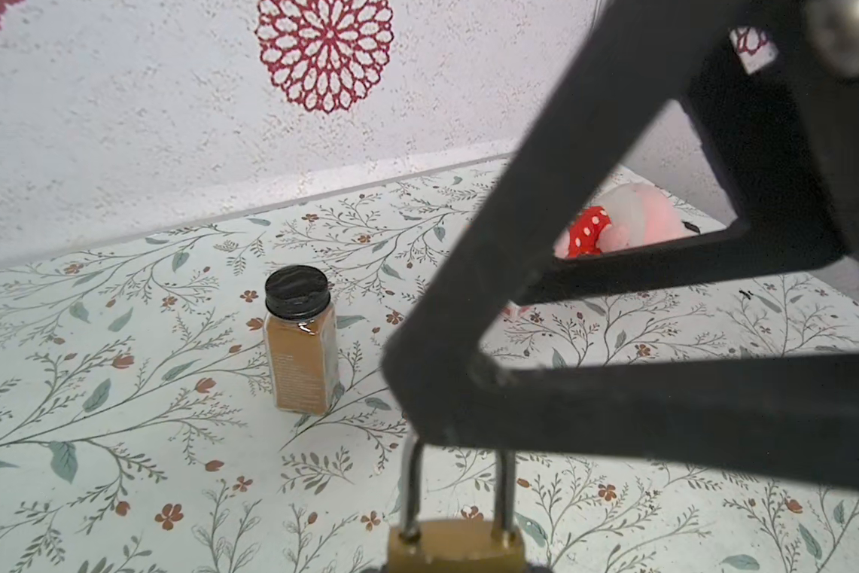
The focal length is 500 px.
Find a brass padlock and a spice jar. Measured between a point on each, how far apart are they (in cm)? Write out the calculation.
Brass padlock: pixel (455, 560), depth ~ 8.8 cm
Spice jar: pixel (299, 294), depth ~ 34.2 cm
Difference in the image plane ~ 11.6 cm
Depth difference = 34.2 - 8.8 = 25.4 cm
Distance = sqrt(difference in the image plane**2 + depth difference**2) = sqrt(11.6**2 + 25.4**2) = 27.9 cm
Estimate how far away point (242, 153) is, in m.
0.61
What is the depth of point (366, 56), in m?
0.63
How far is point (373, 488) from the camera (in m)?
0.36
